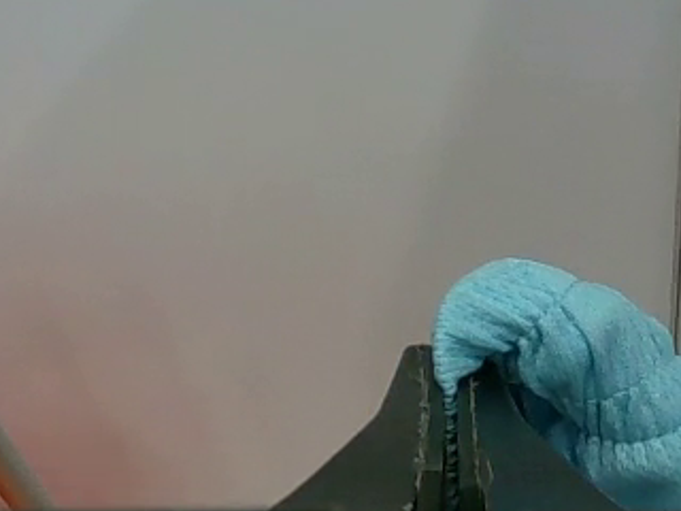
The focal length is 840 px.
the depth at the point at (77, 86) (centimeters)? approximately 64.1cm
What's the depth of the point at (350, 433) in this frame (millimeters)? approximately 867mm
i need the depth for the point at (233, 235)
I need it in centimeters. approximately 72.6cm
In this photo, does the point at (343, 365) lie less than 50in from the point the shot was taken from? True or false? true
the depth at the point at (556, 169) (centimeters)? approximately 74.6cm
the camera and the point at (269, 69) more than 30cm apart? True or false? true
